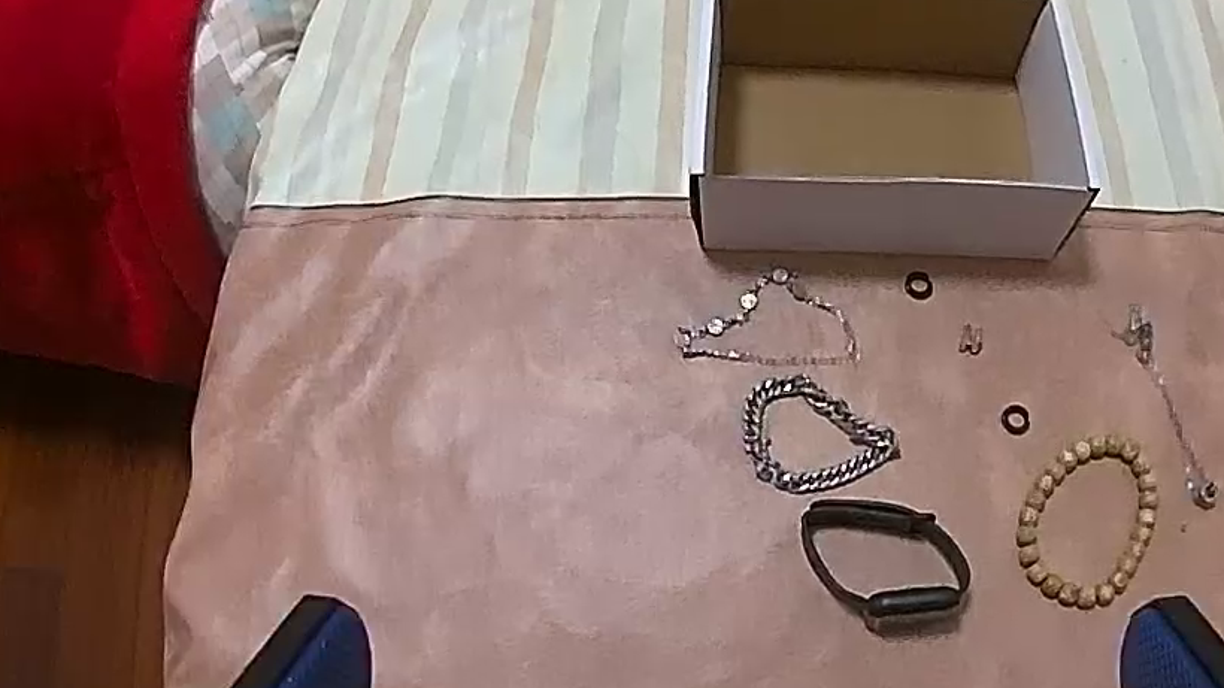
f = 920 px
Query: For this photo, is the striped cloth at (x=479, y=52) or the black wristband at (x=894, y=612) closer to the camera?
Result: black wristband
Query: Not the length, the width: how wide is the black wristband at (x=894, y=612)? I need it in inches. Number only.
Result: 2.7
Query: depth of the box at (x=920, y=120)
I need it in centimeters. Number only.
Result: 46.4
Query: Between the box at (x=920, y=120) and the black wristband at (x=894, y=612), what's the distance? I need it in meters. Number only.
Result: 0.250
